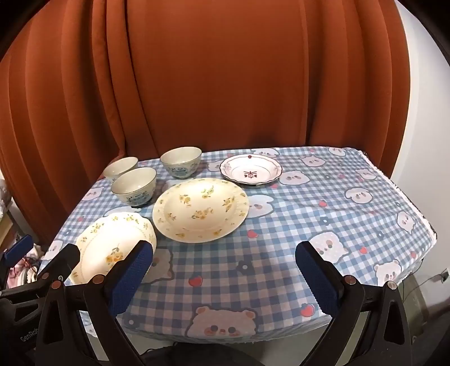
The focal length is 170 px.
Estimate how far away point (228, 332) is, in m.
0.182
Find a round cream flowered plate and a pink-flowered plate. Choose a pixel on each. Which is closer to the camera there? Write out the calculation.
Round cream flowered plate: pixel (204, 210), depth: about 38.3 cm
Pink-flowered plate: pixel (252, 169), depth: about 51.9 cm
Compare the depths: 38.3 < 51.9
Answer: round cream flowered plate
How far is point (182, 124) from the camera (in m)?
0.577
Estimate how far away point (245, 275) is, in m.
0.258
